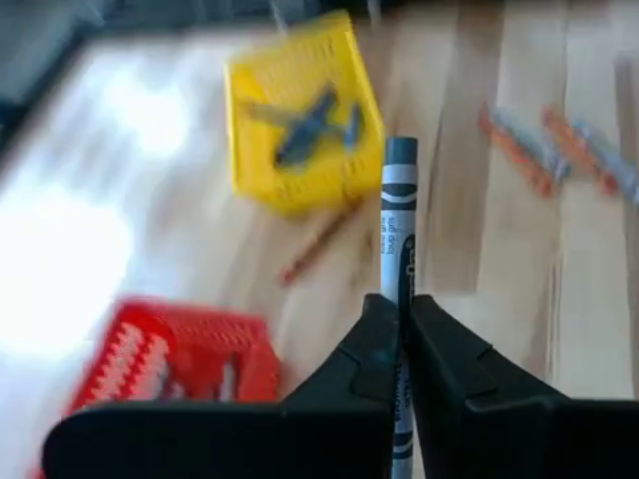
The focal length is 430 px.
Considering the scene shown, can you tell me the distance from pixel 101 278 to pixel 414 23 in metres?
0.38

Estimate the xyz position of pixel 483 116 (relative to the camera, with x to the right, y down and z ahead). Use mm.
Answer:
(134, -100, 340)

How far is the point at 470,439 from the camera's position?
0.06 meters

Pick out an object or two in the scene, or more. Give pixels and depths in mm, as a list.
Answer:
- grey crayon (396,226): 101 mm

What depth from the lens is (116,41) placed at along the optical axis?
601 millimetres

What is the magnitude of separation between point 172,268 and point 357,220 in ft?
0.53

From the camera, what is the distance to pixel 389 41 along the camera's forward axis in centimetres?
42.3

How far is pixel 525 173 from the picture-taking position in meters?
0.30

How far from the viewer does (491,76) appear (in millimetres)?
357

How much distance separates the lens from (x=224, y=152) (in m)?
0.42

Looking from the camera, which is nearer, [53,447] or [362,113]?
[53,447]

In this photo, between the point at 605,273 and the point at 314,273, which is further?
the point at 314,273

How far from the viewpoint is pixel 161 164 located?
0.45 m

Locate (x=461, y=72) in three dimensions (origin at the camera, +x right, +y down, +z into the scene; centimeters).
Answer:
(12.6, -14.8, 37.1)

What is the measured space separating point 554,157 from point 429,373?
0.935 ft

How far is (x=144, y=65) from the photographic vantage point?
54.7cm

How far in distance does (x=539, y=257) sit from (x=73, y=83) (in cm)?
59.2

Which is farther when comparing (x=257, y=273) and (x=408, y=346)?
(x=257, y=273)
